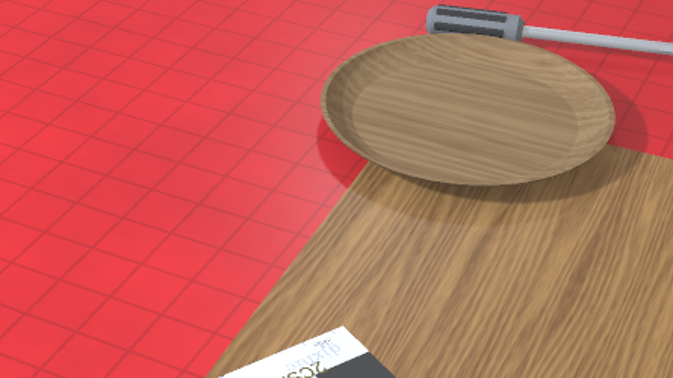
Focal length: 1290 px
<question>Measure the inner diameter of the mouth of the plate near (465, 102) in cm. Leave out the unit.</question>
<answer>14.3</answer>
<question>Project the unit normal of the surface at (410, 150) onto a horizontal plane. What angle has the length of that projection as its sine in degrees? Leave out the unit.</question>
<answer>0</answer>
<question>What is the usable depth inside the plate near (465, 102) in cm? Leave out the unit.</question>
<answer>0.9</answer>
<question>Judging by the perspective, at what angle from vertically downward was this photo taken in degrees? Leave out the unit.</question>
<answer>56</answer>
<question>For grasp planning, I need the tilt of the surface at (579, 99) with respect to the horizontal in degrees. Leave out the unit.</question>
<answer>25</answer>
